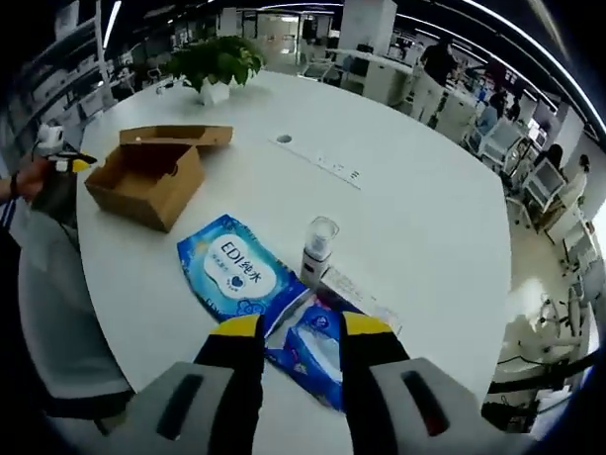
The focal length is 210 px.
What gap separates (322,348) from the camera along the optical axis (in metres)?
0.19

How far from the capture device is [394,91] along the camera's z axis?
2349 millimetres

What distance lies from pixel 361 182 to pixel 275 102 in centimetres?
49.7

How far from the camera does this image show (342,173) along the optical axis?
44.2cm

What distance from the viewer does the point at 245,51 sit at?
529 millimetres

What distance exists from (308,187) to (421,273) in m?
0.27

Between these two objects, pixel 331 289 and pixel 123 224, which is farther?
pixel 123 224

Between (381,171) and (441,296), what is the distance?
0.31 meters

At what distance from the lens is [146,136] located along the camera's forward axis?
452 millimetres

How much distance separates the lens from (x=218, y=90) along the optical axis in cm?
63.6

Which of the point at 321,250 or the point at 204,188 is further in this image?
the point at 204,188

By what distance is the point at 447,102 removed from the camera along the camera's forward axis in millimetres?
1721

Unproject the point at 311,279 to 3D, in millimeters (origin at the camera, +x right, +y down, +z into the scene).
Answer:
(11, 66, 259)

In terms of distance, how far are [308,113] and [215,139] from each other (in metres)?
0.36

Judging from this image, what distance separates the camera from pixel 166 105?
716 millimetres

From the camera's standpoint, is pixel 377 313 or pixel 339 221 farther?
pixel 339 221

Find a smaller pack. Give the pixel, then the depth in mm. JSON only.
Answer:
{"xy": [317, 351], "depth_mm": 191}

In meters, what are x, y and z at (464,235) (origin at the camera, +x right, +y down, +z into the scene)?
(0.362, 0.021, 0.365)
